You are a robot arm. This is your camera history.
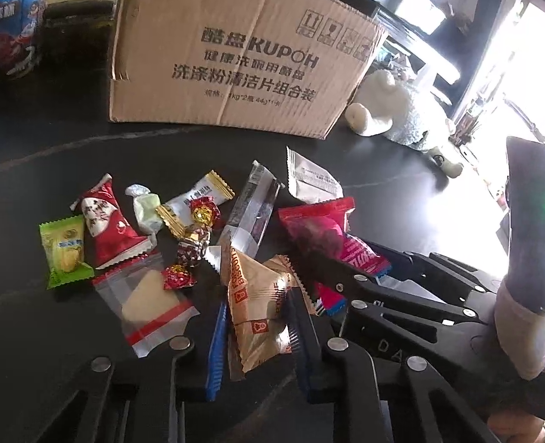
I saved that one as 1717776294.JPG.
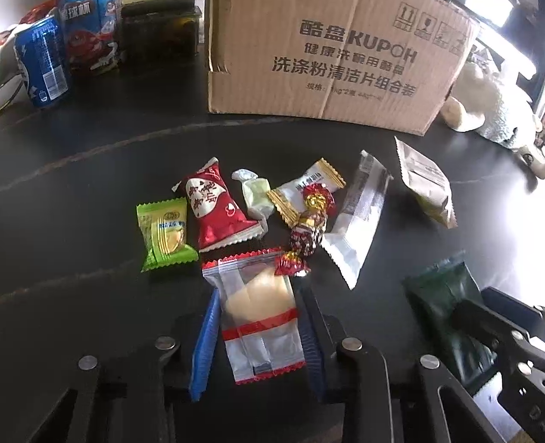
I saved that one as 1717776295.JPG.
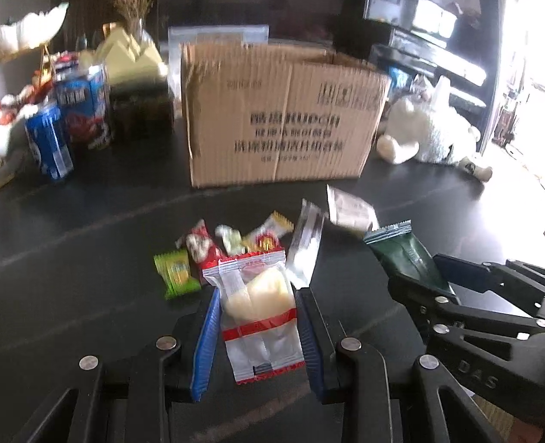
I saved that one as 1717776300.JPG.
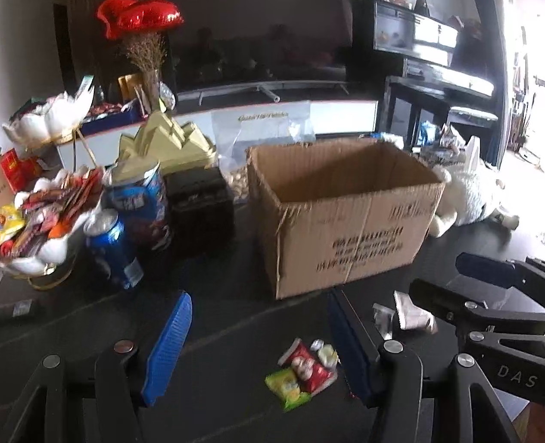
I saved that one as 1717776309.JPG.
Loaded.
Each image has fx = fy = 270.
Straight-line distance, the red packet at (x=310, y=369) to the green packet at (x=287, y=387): 3.1 centimeters.
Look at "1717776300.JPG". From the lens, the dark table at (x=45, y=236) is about 22.2 centimeters away.
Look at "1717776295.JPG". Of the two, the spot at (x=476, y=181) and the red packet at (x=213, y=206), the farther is the spot at (x=476, y=181).
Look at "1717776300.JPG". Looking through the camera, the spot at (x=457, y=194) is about 38.3 centimeters away.
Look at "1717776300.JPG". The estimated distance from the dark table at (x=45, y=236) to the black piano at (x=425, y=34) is 237.2 centimeters.
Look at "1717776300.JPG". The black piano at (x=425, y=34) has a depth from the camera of 139.8 centimeters.
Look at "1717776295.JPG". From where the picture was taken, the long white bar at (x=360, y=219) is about 15.1 centimeters away.
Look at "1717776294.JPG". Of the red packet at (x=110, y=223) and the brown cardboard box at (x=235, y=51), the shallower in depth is the red packet.
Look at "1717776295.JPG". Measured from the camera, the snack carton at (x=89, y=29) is 20.3 centimeters away.
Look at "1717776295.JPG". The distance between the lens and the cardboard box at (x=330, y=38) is 16.1 centimeters.
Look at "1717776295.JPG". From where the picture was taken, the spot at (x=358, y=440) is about 4.0 centimeters away.
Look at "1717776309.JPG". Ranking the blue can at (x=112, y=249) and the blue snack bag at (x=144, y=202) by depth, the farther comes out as the blue snack bag.
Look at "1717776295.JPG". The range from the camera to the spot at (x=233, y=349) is 11.1 centimeters.
